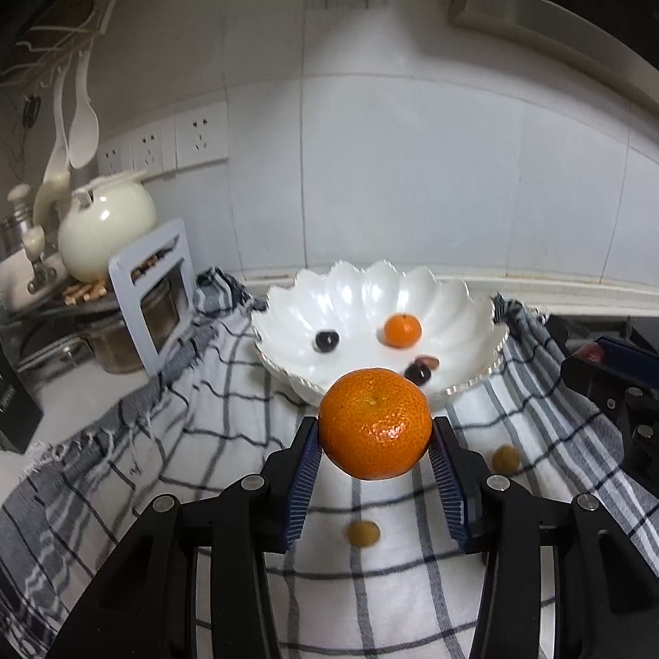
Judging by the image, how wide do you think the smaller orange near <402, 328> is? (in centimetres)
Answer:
4.7 centimetres.
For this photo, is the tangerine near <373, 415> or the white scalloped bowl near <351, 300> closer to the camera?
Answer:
The tangerine.
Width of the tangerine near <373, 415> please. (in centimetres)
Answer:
4.1 centimetres.
